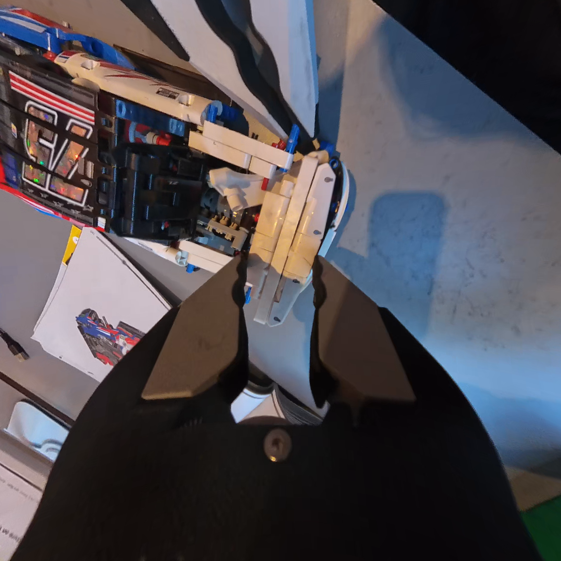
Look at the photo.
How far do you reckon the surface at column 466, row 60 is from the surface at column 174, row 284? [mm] Around 271 mm.
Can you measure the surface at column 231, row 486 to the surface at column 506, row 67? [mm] Around 232 mm.
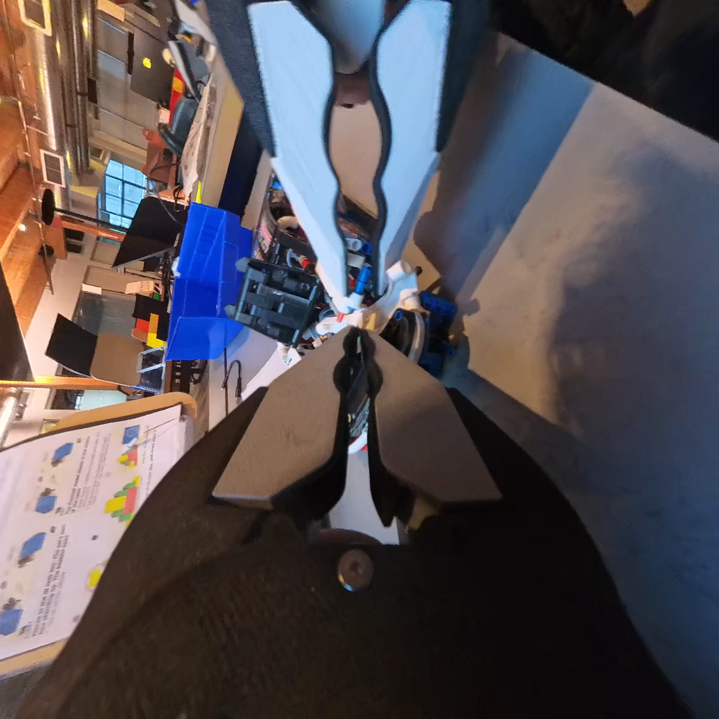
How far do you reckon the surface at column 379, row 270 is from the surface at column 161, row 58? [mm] Around 6729 mm.
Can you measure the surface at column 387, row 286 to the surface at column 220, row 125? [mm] Around 563 mm.
